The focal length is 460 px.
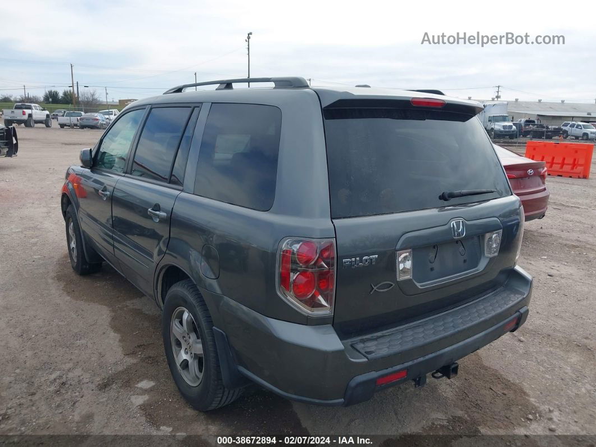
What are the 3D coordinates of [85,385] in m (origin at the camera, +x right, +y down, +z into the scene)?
(-1.45, 1.11, 3.14)

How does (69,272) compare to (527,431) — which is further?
(69,272)

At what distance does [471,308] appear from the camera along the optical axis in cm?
274

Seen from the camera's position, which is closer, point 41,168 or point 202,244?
point 202,244

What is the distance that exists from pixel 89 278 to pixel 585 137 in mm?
46941

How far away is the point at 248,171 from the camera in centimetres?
250

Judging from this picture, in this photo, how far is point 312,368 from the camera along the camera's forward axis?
2.12m

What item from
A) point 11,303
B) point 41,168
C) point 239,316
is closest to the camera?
point 239,316

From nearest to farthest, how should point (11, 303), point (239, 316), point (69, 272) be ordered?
point (239, 316), point (11, 303), point (69, 272)

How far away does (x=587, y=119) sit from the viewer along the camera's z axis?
75059 millimetres

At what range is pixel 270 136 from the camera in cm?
245

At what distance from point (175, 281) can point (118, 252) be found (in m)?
0.94

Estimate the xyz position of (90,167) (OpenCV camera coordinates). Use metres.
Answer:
(-2.05, -0.55, 4.56)

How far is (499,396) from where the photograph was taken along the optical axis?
3.13 metres

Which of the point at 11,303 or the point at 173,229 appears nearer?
the point at 173,229

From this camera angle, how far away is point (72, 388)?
3.11 m

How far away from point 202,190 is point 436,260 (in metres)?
1.40

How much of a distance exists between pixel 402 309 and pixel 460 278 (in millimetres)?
447

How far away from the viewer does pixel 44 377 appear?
323cm

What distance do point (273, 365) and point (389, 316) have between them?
0.65 meters

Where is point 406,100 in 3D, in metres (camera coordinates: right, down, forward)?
(0.60, -0.67, 2.54)

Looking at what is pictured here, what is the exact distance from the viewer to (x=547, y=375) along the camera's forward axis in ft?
11.1

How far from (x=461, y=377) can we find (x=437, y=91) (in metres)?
2.05
